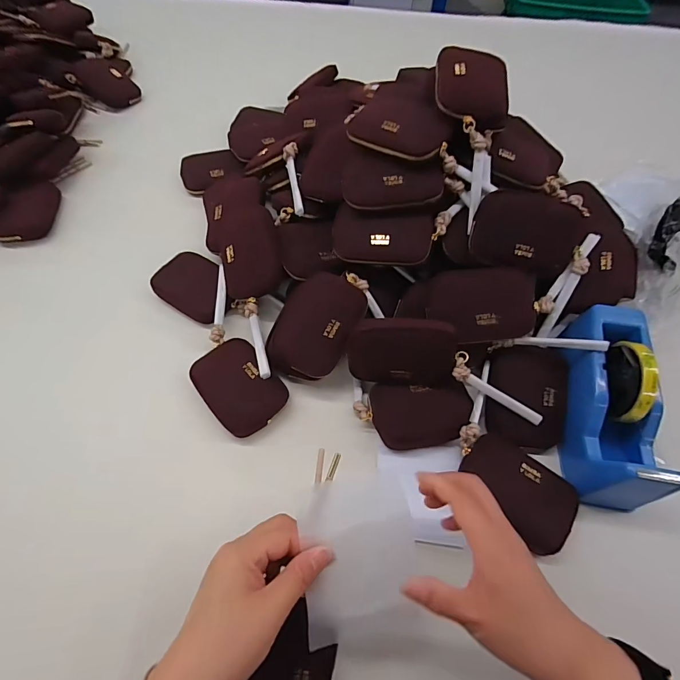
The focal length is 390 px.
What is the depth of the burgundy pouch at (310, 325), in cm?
45.4
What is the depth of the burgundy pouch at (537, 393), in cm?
44.5
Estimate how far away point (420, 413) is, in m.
0.42
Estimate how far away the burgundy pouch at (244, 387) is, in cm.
46.0
